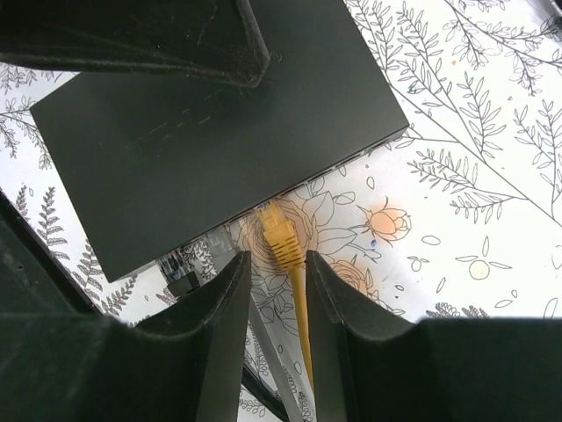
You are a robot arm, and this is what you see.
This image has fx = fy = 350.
which nearer the point at column 184, row 105 or the point at column 82, row 313 ... The point at column 184, row 105.
estimated 3D distance, the point at column 247, row 238 to the yellow plug at column 279, row 233 ... 1.1 inches.
the point at column 169, row 213 distance to camera ... 6.4 inches.
camera depth of the yellow plug at column 279, row 233 ... 6.3 inches.
closest to lens, the point at column 253, row 318 or the point at column 227, row 376 ... The point at column 227, row 376.
